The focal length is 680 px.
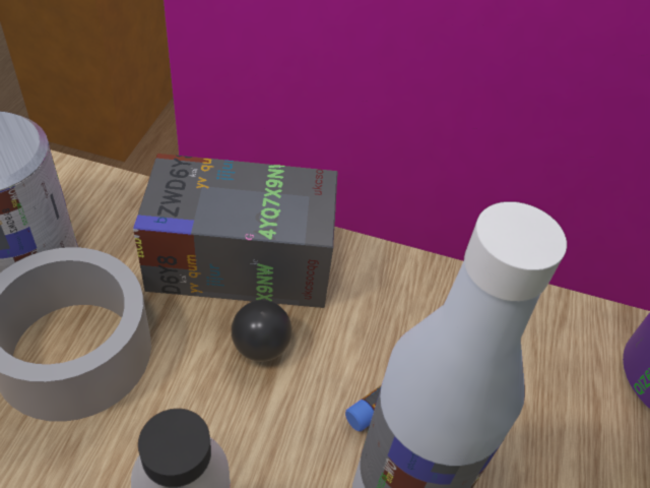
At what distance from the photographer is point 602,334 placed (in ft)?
1.61

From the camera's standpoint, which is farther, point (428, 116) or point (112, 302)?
point (428, 116)

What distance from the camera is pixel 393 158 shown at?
2.902ft

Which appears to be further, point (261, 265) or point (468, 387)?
point (261, 265)

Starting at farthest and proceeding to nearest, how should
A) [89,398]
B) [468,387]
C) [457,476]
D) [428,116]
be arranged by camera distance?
[428,116], [89,398], [457,476], [468,387]

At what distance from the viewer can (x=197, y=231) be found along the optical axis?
0.43 metres

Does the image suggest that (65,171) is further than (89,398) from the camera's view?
Yes

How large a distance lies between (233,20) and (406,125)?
0.797 ft

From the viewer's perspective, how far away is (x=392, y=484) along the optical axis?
0.33 m

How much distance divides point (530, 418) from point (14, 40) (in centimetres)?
152.5

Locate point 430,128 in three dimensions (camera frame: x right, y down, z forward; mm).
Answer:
(129, -141, 835)

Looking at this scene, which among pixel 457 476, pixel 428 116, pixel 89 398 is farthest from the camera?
pixel 428 116

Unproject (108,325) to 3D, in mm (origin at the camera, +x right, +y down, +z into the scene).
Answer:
(-146, 55, 459)

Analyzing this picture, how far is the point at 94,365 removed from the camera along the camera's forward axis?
0.39 m

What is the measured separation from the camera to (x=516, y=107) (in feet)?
2.56

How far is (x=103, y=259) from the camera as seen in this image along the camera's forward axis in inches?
17.13

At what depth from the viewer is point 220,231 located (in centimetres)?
43.4

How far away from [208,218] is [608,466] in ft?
0.97

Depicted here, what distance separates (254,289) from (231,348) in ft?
0.14

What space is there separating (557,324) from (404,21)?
0.40 metres

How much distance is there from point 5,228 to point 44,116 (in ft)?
4.75

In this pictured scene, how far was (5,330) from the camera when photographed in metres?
0.42

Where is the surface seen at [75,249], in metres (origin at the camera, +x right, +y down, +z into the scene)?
(-0.161, 0.004, 0.439)
